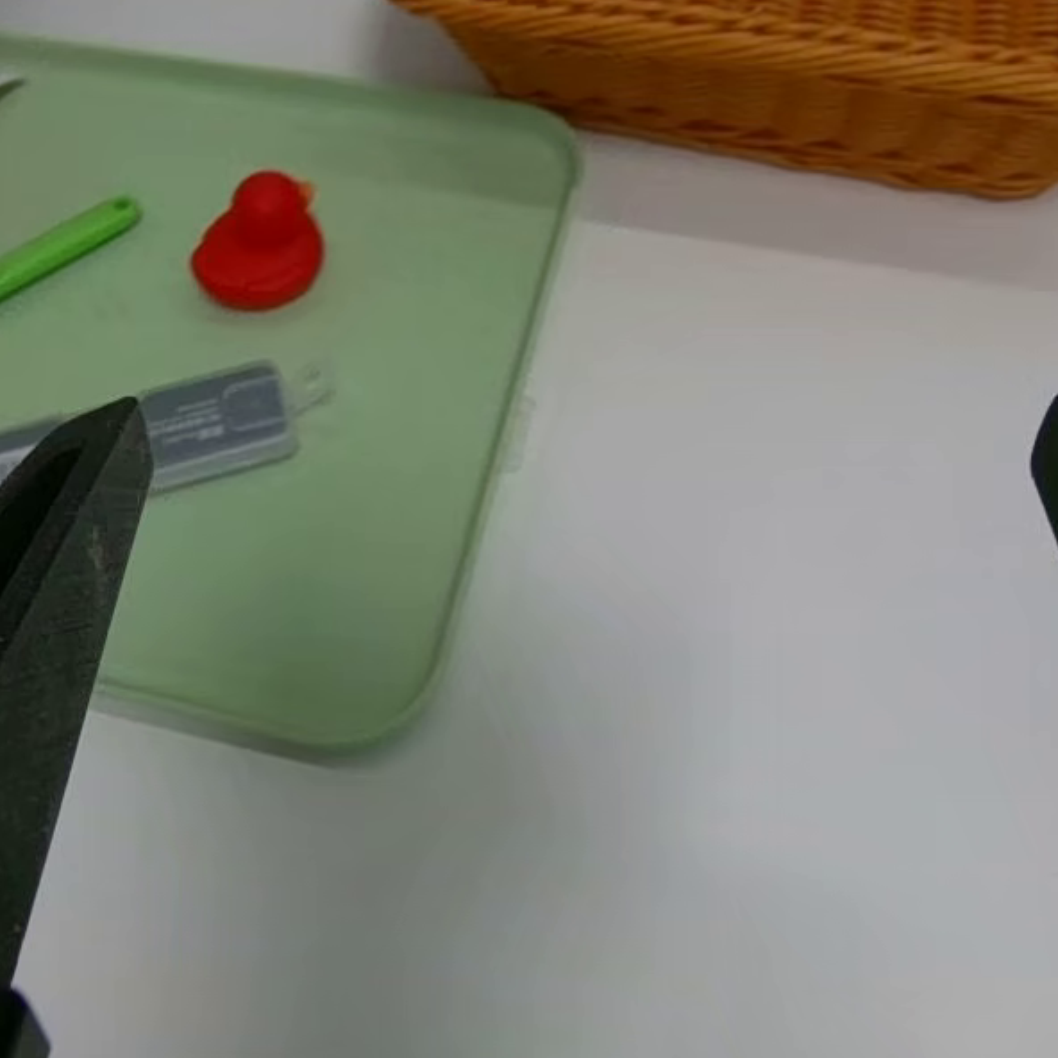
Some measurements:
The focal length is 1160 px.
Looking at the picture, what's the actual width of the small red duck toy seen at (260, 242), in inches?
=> approx. 1.5 inches
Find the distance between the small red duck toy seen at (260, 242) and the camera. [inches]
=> approx. 16.3 inches
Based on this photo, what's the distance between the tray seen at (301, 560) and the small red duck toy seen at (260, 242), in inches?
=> approx. 4.6 inches
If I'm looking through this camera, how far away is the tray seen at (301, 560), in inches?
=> approx. 15.2 inches
